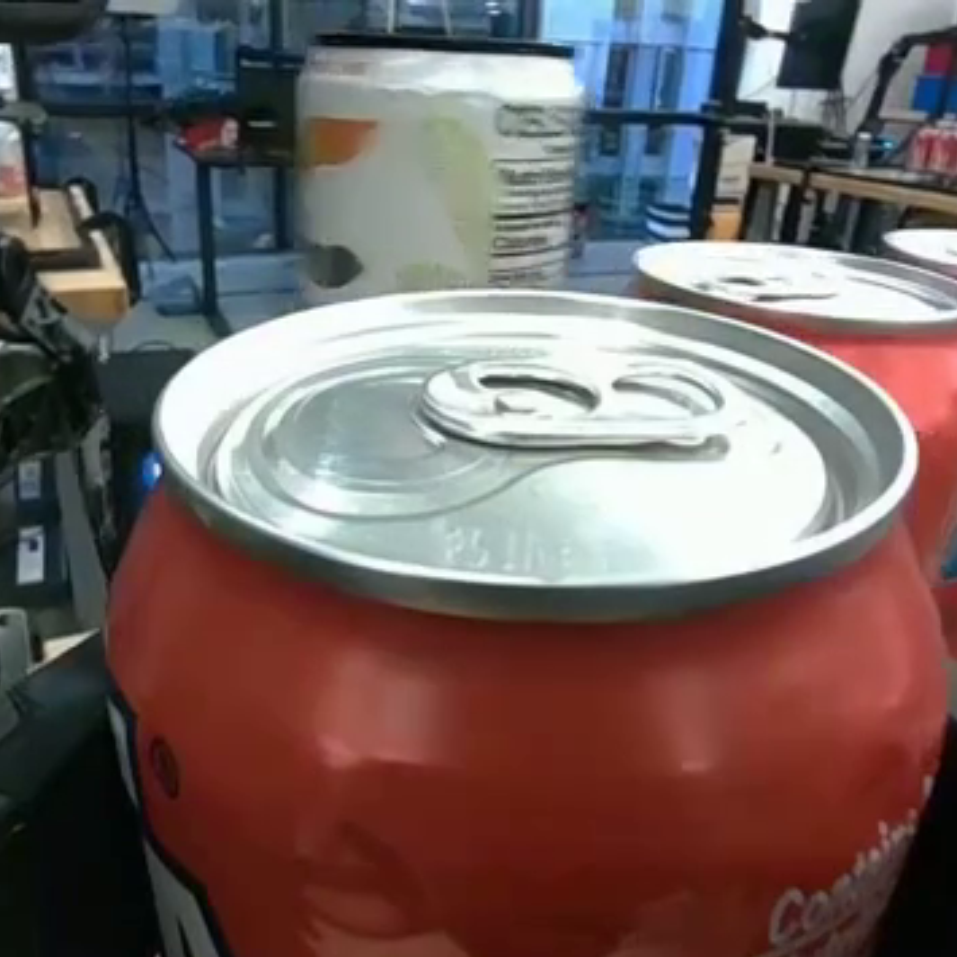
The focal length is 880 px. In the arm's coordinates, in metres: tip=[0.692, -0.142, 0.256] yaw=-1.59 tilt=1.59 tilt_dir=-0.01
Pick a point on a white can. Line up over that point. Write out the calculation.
White can: pixel (438, 163)
Going straight down, the gripper lands at: (504, 623)
Gap right in the image ≈ -0.008 m
Gap up in the image ≈ 0.073 m
Image right, in the arm's axes = (cos(yaw), sin(yaw)) = (cos(-1.59), sin(-1.59)) = (-0.019, -1.000)
Image up, in the arm's axes = (-sin(yaw), cos(yaw)) = (1.000, -0.019)
Move = gap right · image right + gap up · image up = -0.008 · (-0.019, -1.000) + 0.073 · (1.000, -0.019) = (0.073, 0.007) m
Goal = tip + move = (0.692, -0.142) + (0.073, 0.007) = (0.765, -0.135) m
Distance to move = √(0.073² + 0.007²) = 0.073 m
Lined up already (within 0.02 m)? 0.073 ≥ 0.02, so no
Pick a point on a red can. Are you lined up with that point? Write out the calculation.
Red can: pixel (532, 704)
Going straight down, the gripper lands at: (504, 623)
Gap right in the image ≈ -0.003 m
Gap up in the image ≈ -0.048 m
Image right, in the arm's axes = (cos(yaw), sin(yaw)) = (cos(-1.59), sin(-1.59)) = (-0.019, -1.000)
Image up, in the arm's axes = (-sin(yaw), cos(yaw)) = (1.000, -0.019)
Move = gap right · image right + gap up · image up = -0.003 · (-0.019, -1.000) + (-0.048) · (1.000, -0.019) = (-0.048, 0.004) m
Goal = tip + move = (0.692, -0.142) + (-0.048, 0.004) = (0.644, -0.138) m
Distance to move = √((-0.048)² + 0.004²) = 0.048 m
Lined up (within 0.02 m)? 0.048 ≥ 0.02, so no
